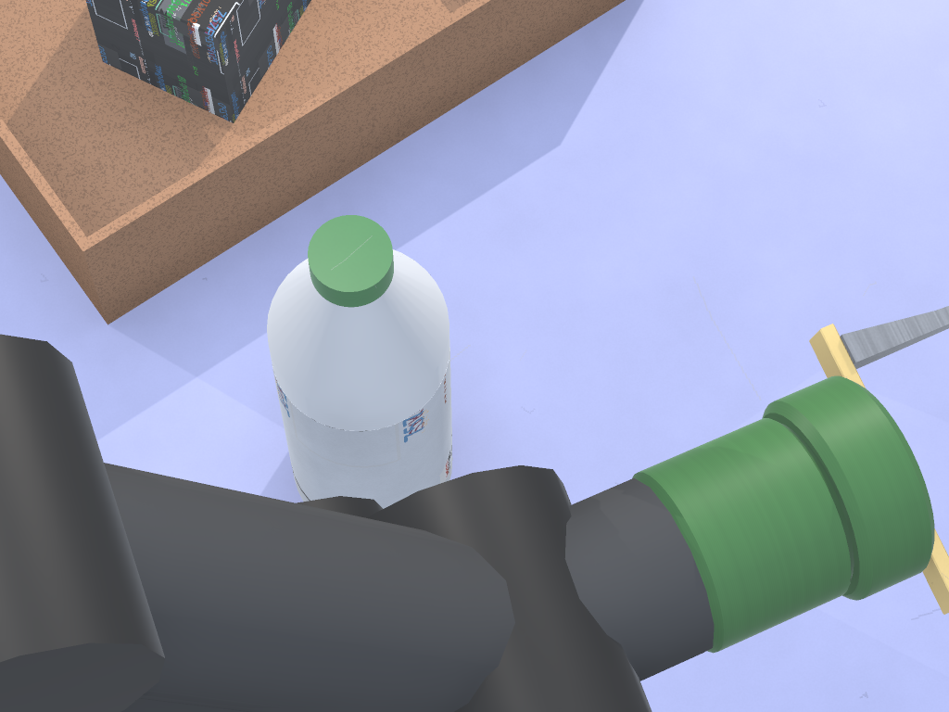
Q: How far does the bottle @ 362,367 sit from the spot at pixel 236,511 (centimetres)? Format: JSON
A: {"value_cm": 16.3}
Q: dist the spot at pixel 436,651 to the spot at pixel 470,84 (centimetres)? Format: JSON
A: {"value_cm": 39.1}
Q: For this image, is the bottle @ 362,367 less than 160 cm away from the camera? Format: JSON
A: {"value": true}
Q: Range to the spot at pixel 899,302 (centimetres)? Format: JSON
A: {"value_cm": 110.5}
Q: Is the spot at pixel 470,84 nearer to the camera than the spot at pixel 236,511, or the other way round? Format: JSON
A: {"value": "spot at pixel 236,511"}
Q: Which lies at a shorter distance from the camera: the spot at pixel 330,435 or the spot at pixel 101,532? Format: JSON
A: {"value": "spot at pixel 101,532"}
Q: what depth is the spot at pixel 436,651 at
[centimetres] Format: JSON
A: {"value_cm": 80.9}
